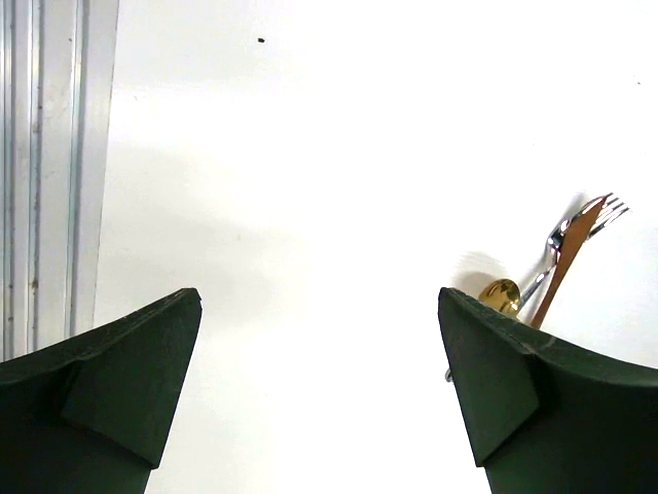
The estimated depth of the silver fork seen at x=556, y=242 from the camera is 32 cm.
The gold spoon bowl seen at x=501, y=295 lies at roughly 30 cm from the camera.
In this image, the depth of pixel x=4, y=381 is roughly 7 cm.
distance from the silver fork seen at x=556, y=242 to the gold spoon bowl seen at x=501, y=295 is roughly 7 cm
